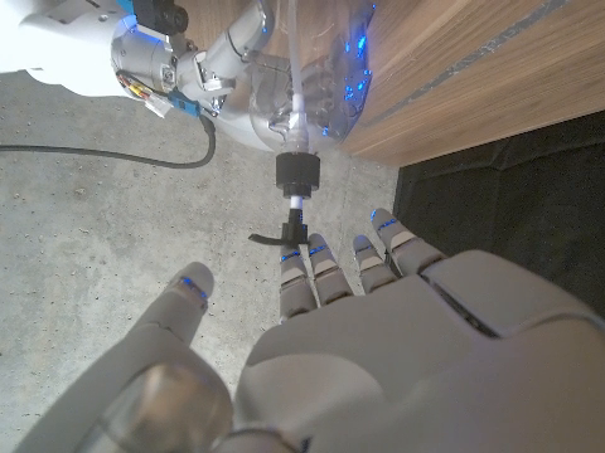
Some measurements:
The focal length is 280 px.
Operator: How far is pixel (57, 303) from me, looking through this camera in millimeters? Just the number.
Robot: 810
Operator: What's the distance between pixel (243, 335) and pixel (603, 393) in millimeters? Just the number.
Robot: 915
Operator: Checking: how far is pixel (396, 237) from my camera right now in millimeters? Just the number.
Robot: 122
Operator: Depth comparison between pixel (603, 393) and pixel (107, 279): which is farther?
Robot: pixel (107, 279)
Operator: What's the z-distance of pixel (42, 281) from the camera in millimeters? Just the number.
Robot: 810
Operator: Judge whether pixel (265, 199) lies more than 500 millimeters away from the camera. Yes or no?
Robot: yes
Operator: 600 millimeters: is pixel (243, 335) farther than that from the camera? Yes or no?
Robot: yes
